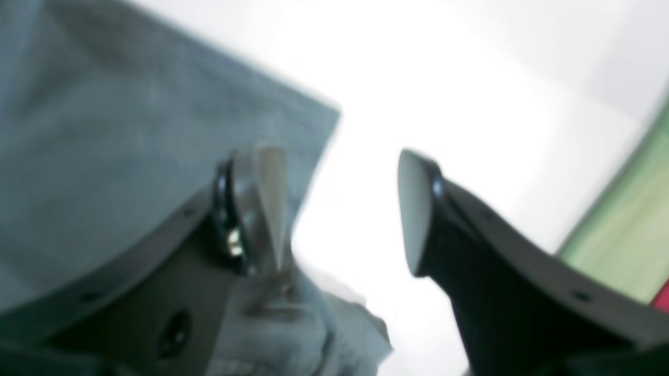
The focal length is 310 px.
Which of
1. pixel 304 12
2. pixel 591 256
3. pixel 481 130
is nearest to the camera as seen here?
pixel 304 12

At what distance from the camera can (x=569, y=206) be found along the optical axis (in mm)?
293

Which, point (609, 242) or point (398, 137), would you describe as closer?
point (398, 137)

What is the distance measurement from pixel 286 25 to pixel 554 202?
27.9 centimetres

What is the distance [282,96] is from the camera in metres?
0.173

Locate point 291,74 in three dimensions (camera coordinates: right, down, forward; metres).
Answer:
(-0.024, -0.062, 0.171)

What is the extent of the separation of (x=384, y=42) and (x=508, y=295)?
0.164 metres

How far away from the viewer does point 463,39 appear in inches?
8.04

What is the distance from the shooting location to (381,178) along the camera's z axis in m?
0.207

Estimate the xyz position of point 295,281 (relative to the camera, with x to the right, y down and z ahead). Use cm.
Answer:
(-2.5, 6.1, 20.0)

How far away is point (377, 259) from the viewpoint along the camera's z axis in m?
0.224

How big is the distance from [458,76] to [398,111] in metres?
0.052

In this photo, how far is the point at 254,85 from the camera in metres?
0.168

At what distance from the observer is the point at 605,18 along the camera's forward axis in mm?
249

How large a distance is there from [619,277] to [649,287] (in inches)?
3.63

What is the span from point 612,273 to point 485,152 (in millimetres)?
277

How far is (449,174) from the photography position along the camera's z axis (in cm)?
22.9

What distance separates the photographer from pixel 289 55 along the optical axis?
168 mm

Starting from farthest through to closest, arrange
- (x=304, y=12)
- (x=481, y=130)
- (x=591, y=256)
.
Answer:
(x=591, y=256) → (x=481, y=130) → (x=304, y=12)

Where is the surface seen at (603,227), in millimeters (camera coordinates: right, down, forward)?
(287, 42, 320)

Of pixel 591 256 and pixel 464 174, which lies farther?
pixel 591 256

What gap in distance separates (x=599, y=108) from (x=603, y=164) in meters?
0.060

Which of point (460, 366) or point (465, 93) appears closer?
point (465, 93)
